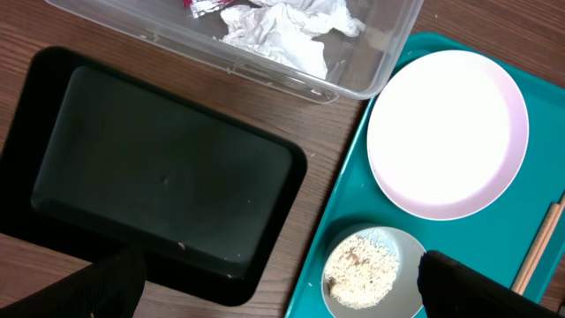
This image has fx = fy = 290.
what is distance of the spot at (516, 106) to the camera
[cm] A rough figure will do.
32 centimetres
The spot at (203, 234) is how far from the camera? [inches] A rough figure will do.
13 inches
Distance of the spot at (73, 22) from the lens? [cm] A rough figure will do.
29 centimetres
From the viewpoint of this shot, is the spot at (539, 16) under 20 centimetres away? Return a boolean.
False
